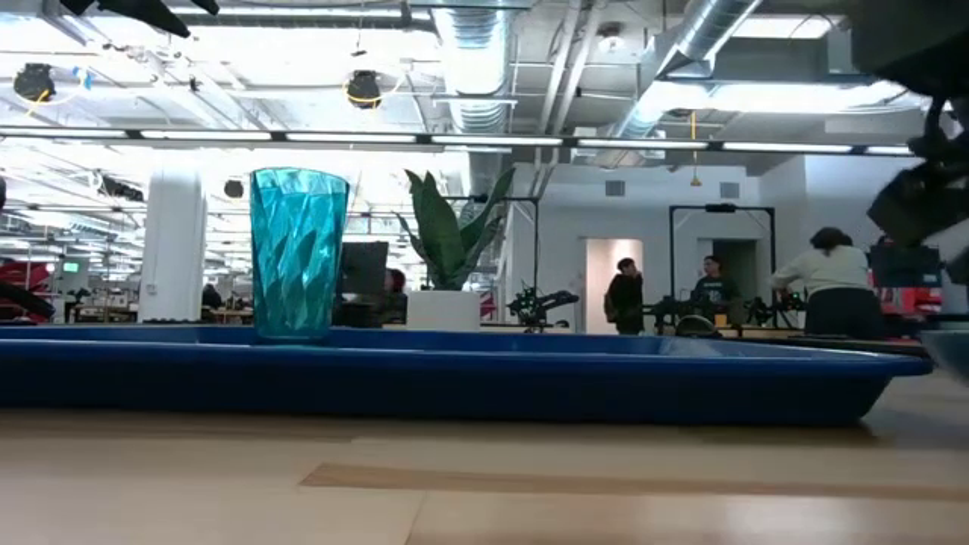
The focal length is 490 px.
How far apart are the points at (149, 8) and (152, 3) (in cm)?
0.8
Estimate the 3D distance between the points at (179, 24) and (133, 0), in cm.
4.3
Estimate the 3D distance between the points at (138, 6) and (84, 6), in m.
0.05
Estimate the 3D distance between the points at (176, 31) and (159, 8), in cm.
2.5
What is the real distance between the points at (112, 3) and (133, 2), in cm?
2.0
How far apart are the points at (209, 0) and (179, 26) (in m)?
0.06
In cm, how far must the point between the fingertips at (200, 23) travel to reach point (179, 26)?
2.8
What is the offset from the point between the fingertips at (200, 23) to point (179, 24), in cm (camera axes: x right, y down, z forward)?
-2.7, -0.2, 0.7
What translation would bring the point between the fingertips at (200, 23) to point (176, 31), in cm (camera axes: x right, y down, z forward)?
-2.8, 0.7, 0.2
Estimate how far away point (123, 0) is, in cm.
50.6
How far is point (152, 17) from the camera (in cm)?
52.5
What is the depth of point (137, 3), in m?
0.52
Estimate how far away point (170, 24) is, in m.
0.54
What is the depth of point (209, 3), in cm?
51.6
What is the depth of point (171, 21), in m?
0.54
